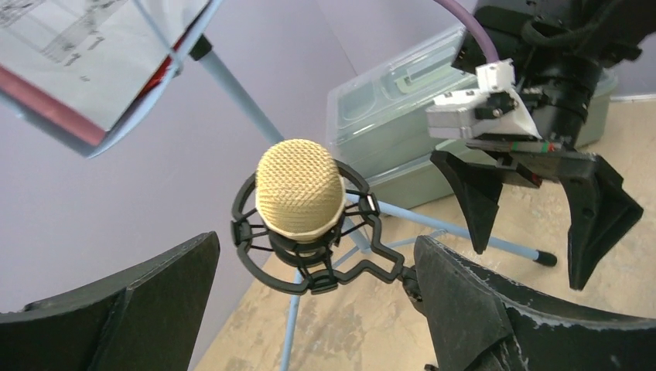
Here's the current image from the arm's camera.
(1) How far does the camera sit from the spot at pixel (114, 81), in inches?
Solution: 7.2
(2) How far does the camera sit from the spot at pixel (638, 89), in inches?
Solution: 22.0
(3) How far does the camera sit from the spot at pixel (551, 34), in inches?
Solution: 10.1
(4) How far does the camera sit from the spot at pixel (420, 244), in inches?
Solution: 5.5
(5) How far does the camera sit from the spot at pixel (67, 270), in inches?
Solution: 20.2
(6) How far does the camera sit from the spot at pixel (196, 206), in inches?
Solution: 25.4
